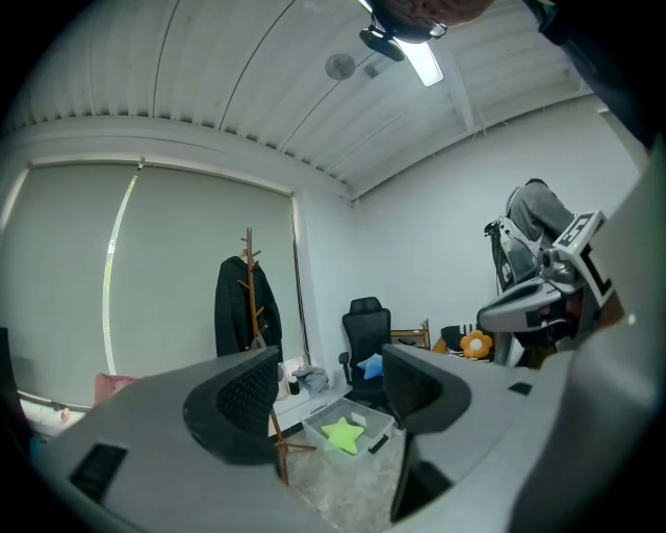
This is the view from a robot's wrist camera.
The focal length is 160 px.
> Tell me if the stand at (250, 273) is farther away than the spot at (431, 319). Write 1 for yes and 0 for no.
0
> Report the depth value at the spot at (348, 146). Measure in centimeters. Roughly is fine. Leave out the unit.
178
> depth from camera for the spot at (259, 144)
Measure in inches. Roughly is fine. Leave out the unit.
60
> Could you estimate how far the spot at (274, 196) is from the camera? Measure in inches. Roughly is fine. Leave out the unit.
74
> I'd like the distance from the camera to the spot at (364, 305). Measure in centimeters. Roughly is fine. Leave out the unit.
176
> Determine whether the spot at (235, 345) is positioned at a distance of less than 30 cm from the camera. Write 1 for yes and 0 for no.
0
